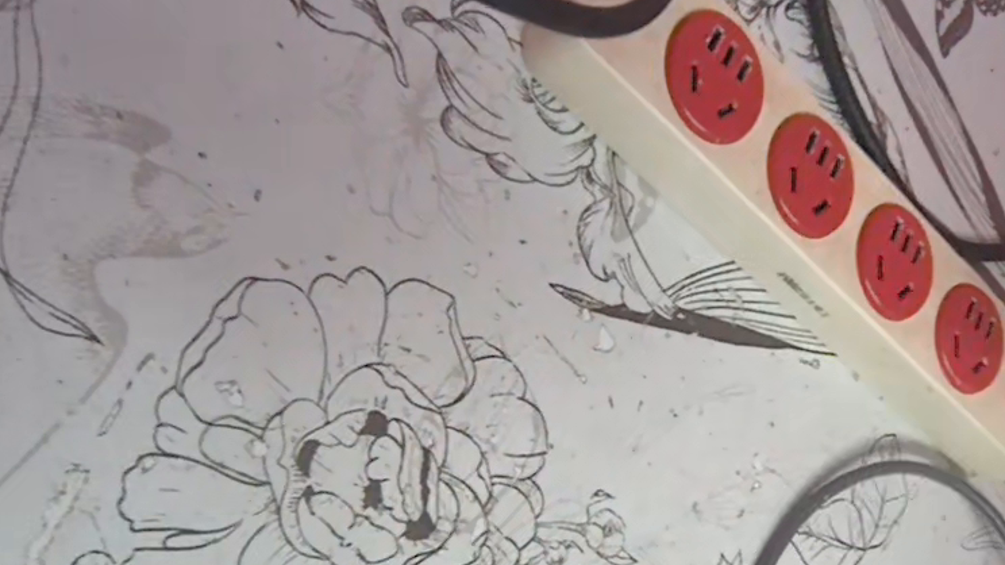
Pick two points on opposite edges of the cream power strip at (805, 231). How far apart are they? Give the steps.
Actual span ≈ 5.2 cm
Opposite edges: (759, 278), (872, 165)
Span in pixels = √((872 − 759)² + (278 − 165)²) = 160 px
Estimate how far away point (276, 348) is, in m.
0.23
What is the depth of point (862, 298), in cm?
30.1
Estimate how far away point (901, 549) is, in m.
0.35
